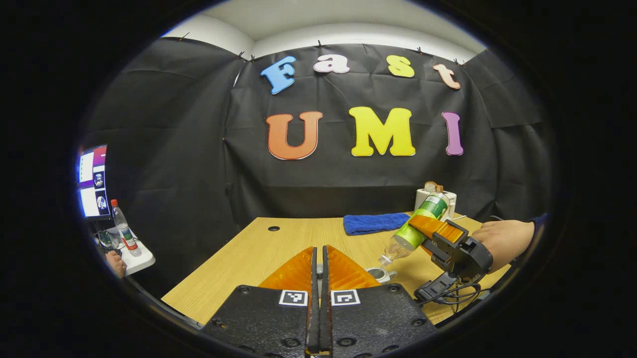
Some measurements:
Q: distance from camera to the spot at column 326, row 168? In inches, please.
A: Around 29.8 in.
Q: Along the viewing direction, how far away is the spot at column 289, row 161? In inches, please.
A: Around 30.6 in.
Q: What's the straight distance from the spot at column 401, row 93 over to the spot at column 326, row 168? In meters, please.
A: Around 0.658 m.
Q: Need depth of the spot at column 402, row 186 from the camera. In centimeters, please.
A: Around 70.7 cm.
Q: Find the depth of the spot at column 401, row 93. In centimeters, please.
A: Around 67.6 cm.
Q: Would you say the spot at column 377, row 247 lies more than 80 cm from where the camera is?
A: No.
